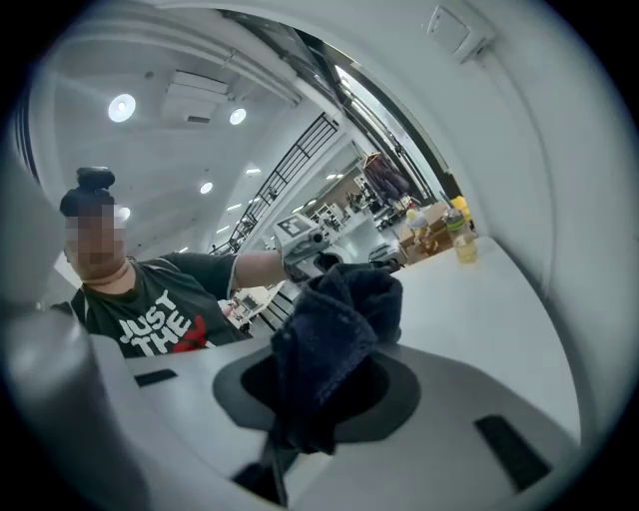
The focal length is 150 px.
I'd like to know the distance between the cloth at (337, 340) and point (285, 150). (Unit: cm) around 536.7 cm
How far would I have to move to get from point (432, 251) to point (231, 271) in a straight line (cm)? around 76.4 cm
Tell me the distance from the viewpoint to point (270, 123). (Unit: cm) around 360.0 cm
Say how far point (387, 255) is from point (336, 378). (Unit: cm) around 117.9 cm
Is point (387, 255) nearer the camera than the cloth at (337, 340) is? no
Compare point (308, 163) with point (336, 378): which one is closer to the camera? point (336, 378)
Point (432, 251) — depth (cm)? around 56.2 cm
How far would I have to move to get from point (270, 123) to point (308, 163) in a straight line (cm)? around 183.2 cm
